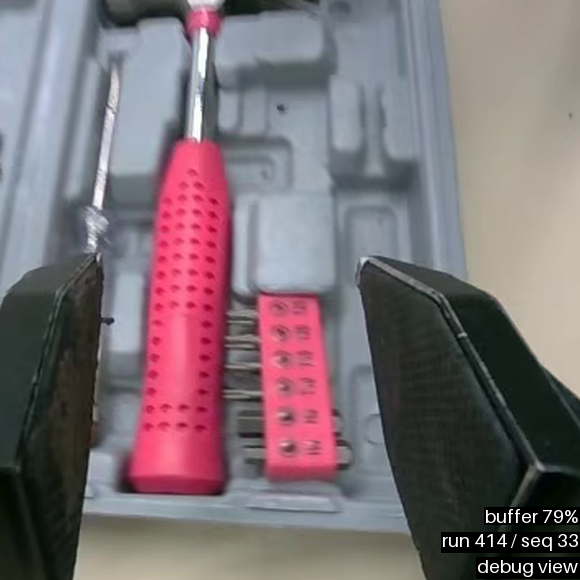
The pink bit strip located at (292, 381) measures 17 mm across.
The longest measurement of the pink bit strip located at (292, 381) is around 47 mm.
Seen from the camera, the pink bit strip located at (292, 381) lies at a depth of 158 mm.
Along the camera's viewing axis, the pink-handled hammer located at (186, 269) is 173 mm out.
